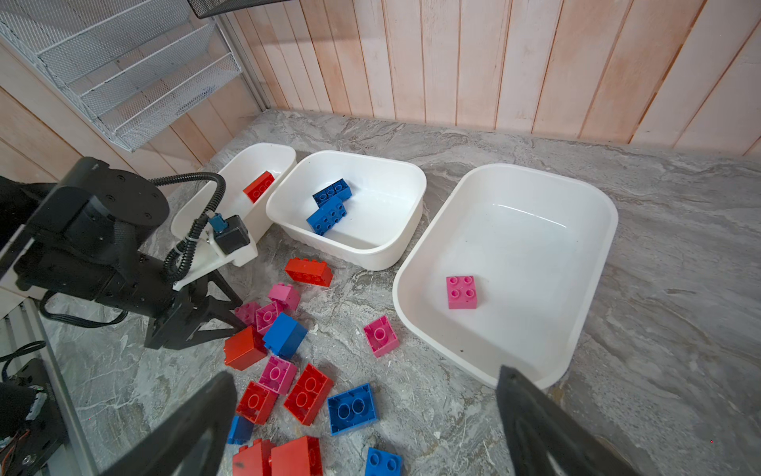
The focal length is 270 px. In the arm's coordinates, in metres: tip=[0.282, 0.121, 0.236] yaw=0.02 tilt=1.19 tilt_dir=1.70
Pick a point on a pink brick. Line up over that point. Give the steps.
Pink brick: pixel (278, 374)
Going straight down, the gripper lands at: (419, 441)
Gap right in the image ≈ -0.153 m
Gap up in the image ≈ 0.064 m
Image right, in the arm's axes = (cos(yaw), sin(yaw)) = (cos(0.02), sin(0.02)) = (1.000, 0.020)
Image up, in the arm's axes = (-sin(yaw), cos(yaw)) = (-0.020, 1.000)
Move = gap right × image right + gap up × image up = -0.153 × (1.000, 0.020) + 0.064 × (-0.020, 1.000) = (-0.154, 0.061) m
New position = tip + move = (0.282, 0.121) + (-0.154, 0.061) = (0.128, 0.182) m
Distance to move = √((-0.154)² + 0.061²) = 0.166 m
Lined up to begin with (within 0.02 m)? 0.166 ≥ 0.02, so no
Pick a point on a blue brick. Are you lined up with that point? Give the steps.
Blue brick: pixel (352, 413)
Going straight down, the gripper lands at: (419, 441)
Gap right in the image ≈ -0.065 m
Gap up in the image ≈ 0.023 m
Image right, in the arm's axes = (cos(yaw), sin(yaw)) = (cos(0.02), sin(0.02)) = (1.000, 0.020)
Image up, in the arm's axes = (-sin(yaw), cos(yaw)) = (-0.020, 1.000)
Move = gap right × image right + gap up × image up = -0.065 × (1.000, 0.020) + 0.023 × (-0.020, 1.000) = (-0.065, 0.022) m
New position = tip + move = (0.282, 0.121) + (-0.065, 0.022) = (0.217, 0.143) m
Distance to move = √((-0.065)² + 0.022²) = 0.069 m
Lined up (within 0.02 m)? 0.069 ≥ 0.02, so no
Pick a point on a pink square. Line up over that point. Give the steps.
Pink square: pixel (461, 285)
Going straight down, the gripper lands at: (419, 441)
Gap right in the image ≈ 0.073 m
Gap up in the image ≈ 0.138 m
Image right, in the arm's axes = (cos(yaw), sin(yaw)) = (cos(0.02), sin(0.02)) = (1.000, 0.020)
Image up, in the arm's axes = (-sin(yaw), cos(yaw)) = (-0.020, 1.000)
Move = gap right × image right + gap up × image up = 0.073 × (1.000, 0.020) + 0.138 × (-0.020, 1.000) = (0.070, 0.139) m
New position = tip + move = (0.282, 0.121) + (0.070, 0.139) = (0.352, 0.260) m
Distance to move = √(0.070² + 0.139²) = 0.156 m
Lined up to begin with (within 0.02 m)? 0.156 ≥ 0.02, so no
